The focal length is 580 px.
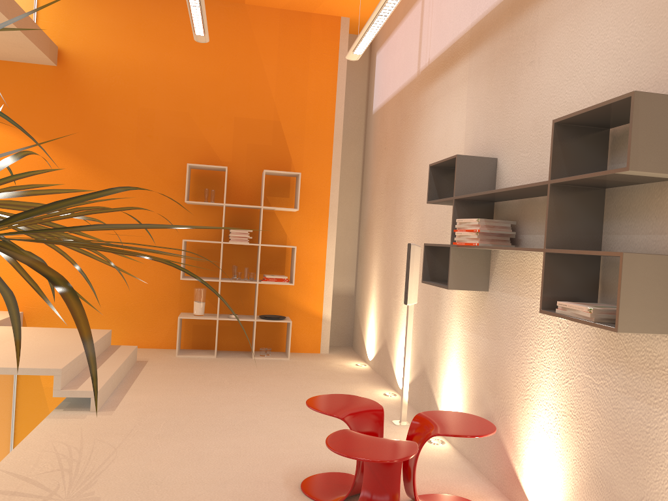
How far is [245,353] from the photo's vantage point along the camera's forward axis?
6354 millimetres

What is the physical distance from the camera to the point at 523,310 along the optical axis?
300 cm

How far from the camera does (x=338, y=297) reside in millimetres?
7171

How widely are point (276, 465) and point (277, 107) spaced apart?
4.27m

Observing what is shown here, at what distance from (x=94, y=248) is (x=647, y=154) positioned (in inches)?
66.8

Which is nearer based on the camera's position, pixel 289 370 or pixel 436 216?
pixel 436 216

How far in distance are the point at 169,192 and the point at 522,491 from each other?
4.74 m

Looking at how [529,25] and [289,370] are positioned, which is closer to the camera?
[529,25]

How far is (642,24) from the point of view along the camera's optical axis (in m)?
2.23

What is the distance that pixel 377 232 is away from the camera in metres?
6.15

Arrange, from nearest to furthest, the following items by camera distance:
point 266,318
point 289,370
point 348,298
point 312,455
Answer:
point 312,455
point 289,370
point 266,318
point 348,298

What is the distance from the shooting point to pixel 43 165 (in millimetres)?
6080

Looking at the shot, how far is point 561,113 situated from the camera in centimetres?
276

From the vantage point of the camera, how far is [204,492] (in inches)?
114

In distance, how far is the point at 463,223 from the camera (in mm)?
3189

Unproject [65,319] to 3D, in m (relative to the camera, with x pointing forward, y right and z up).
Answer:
(6.16, -2.86, -0.73)

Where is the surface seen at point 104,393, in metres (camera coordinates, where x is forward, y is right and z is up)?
(4.25, -1.68, -1.05)

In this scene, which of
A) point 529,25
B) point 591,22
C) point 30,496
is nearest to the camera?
point 591,22

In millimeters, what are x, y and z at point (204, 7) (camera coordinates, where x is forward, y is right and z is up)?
(3932, -880, 1652)

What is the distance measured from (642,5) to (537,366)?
1.64 m

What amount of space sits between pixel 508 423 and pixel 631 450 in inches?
38.2

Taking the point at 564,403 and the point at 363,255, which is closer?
the point at 564,403

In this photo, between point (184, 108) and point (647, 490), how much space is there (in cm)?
560
